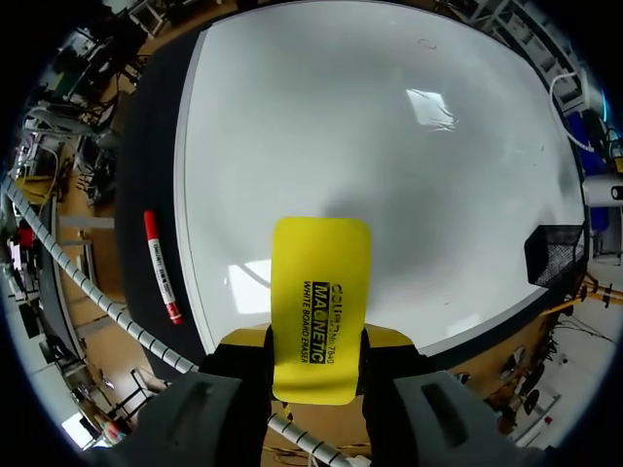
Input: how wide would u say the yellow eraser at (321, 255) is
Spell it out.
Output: Forty-three millimetres
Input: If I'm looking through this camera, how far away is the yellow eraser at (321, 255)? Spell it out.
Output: Ninety-two millimetres
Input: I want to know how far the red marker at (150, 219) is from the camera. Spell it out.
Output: One hundred ninety-one millimetres
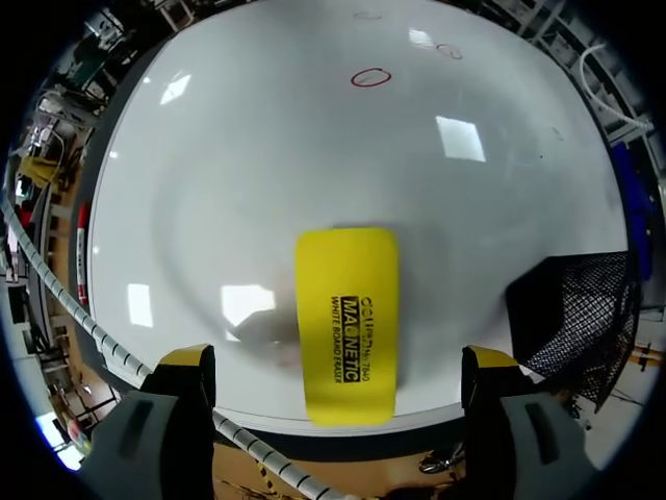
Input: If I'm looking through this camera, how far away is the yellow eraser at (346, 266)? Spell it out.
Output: One hundred two millimetres
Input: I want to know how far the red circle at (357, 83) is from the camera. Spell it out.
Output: One hundred thirty-seven millimetres
